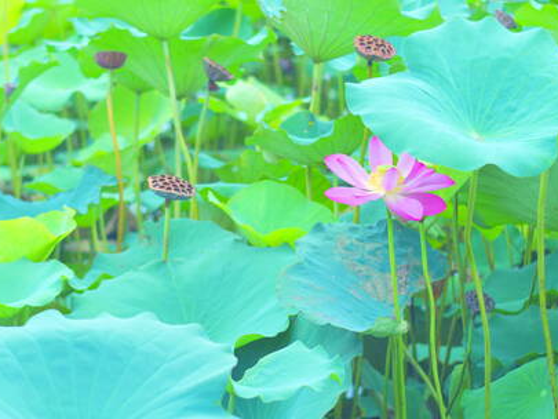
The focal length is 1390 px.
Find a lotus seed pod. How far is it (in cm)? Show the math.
Position in the image: (171, 188)
Edges: (148, 181), (194, 193)
Span in pixels = √((194 − 148)² + (193 − 181)²) = 48 px
Physical span ≈ 9.7 cm
Distance from the camera = focal length × physical span / span in pixels = 1390 × 9.7 / 48 = 280.9 cm
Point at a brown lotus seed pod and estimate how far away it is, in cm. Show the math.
Position in the image: (374, 48)
Edges: (354, 42), (394, 54)
Span in pixels = √((394 − 354)² + (54 − 42)²) = 42 px
Physical span ≈ 8.6 cm
Distance from the camera = focal length × physical span / span in pixels = 1390 × 8.6 / 42 = 284.6 cm
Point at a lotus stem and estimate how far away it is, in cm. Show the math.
Position in the image: (117, 170)
Edges: (110, 72), (121, 250)
Span in pixels = √((121 − 110)² + (250 − 72)²) = 178 px
Physical span ≈ 45.0 cm
Distance from the camera = focal length × physical span / span in pixels = 1390 × 45.0 / 178 = 351.4 cm
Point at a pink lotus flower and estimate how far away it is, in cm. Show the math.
Position in the image: (389, 182)
Edges: (324, 161), (444, 201)
Span in pixels = √((444 − 324)² + (201 − 161)²) = 126 px
Physical span ≈ 22.9 cm
Distance from the camera = focal length × physical span / span in pixels = 1390 × 22.9 / 126 = 252.6 cm
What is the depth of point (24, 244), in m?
2.869
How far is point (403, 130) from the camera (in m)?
2.427
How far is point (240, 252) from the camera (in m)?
2.883
